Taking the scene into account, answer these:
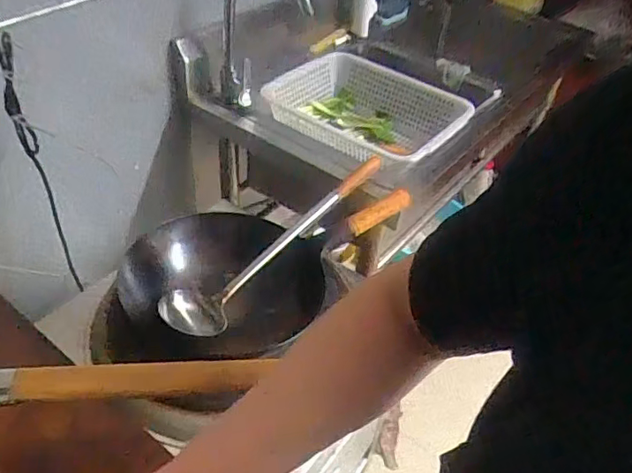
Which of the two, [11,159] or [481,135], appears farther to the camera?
[481,135]

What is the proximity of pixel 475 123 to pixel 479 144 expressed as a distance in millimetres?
46

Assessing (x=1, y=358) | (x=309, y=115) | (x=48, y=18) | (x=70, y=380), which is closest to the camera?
(x=70, y=380)

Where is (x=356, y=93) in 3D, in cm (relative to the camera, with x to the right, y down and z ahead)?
(9.7, -34.6, 132.0)

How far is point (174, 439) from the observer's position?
0.767 m

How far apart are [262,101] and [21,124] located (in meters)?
0.494

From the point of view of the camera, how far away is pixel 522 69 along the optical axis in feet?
4.307

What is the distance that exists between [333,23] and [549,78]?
0.591 m

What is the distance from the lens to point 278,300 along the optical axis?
91.8 cm

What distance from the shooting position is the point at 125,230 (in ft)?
3.927

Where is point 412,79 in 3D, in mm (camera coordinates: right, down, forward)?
(230, -372, 1294)

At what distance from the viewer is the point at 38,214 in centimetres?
104.7

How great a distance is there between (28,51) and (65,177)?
22.5 cm

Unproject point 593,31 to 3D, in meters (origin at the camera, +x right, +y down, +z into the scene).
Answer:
(0.752, -0.556, 1.475)

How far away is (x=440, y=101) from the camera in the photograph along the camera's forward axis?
4.185ft

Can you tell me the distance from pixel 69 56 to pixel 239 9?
0.340 meters

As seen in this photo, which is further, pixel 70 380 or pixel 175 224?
pixel 175 224

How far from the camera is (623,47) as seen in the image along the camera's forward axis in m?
1.555

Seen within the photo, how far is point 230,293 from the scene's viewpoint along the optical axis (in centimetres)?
88.0

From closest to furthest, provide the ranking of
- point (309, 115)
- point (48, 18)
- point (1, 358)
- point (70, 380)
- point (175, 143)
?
point (70, 380)
point (1, 358)
point (48, 18)
point (175, 143)
point (309, 115)

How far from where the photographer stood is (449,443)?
1.373 meters

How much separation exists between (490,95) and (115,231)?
2.965ft
